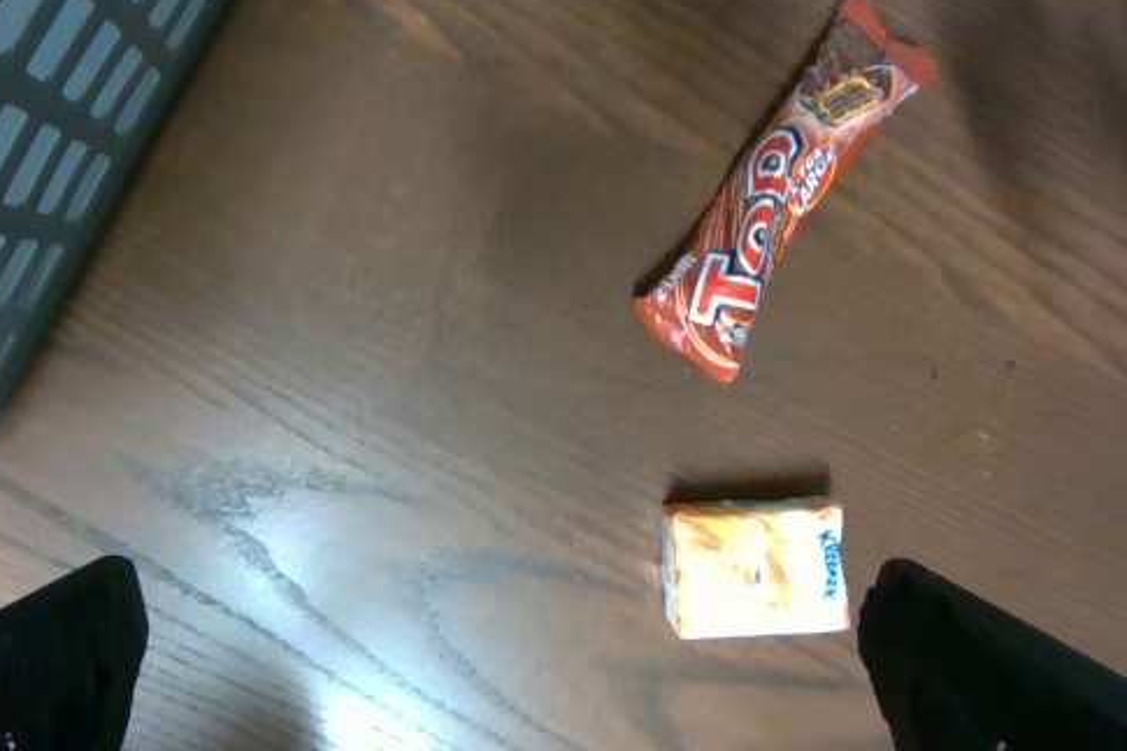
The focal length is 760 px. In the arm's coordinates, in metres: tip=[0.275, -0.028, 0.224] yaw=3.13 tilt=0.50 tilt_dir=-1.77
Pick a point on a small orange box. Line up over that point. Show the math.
Small orange box: at (751, 566)
Going straight down, the gripper lands at: (444, 430)
Error right in the picture ≈ 0.125 m
Error up in the picture ≈ -0.052 m
Picture right, in the arm's axes = (cos(yaw), sin(yaw)) = (cos(3.13), sin(3.13)) = (-1.000, 0.012)
Picture up, in the arm's axes = (-sin(yaw), cos(yaw)) = (-0.012, -1.000)
Move = error right * picture right + error up * picture up = 0.125 * (-1.000, 0.012) + (-0.052) * (-0.012, -1.000) = (-0.124, 0.053) m
Goal = tip + move = (0.275, -0.028) + (-0.124, 0.053) = (0.151, 0.025) m
Length of the move = sqrt((-0.124)^2 + 0.053^2) = 0.135 m
Lined up before moving (within 0.02 m)? 0.135 >= 0.02, so no
